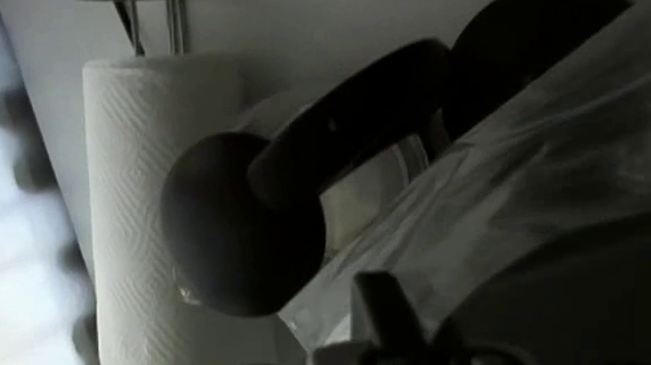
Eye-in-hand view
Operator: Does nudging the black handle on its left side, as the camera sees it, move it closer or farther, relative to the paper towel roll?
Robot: Farther.
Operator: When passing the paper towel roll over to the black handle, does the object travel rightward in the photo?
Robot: Yes.
